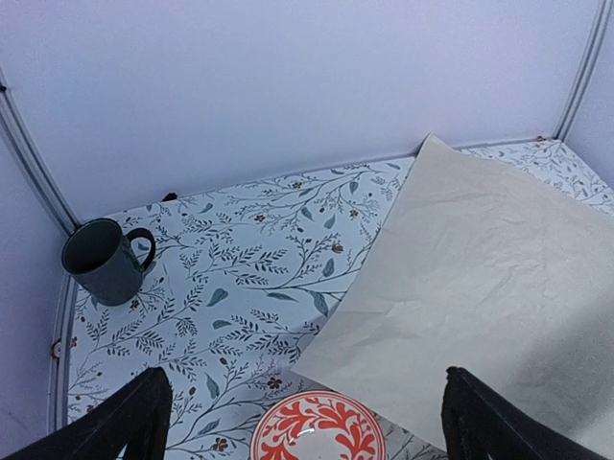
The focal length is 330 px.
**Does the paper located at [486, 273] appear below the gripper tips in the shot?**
No.

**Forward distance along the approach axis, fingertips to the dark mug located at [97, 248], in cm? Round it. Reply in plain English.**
The remaining forward travel before the fingers are even with the dark mug located at [97, 248] is 27 centimetres.

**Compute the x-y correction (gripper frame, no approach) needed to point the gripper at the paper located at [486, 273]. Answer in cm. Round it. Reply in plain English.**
The sideways and vertical offset from the gripper's axis to the paper located at [486, 273] is 26 centimetres to the right and 15 centimetres down.

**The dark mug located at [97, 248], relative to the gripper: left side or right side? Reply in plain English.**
From the hand's current position, the dark mug located at [97, 248] is to the left.

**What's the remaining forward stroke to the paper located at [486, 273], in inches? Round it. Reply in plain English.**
For the fingertips to be even with the paper located at [486, 273], the arm must advance 11 inches.

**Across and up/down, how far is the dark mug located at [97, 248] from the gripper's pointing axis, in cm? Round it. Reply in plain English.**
To center the dark mug located at [97, 248] on the tool axis, the gripper moves 28 centimetres to the left and 11 centimetres down.

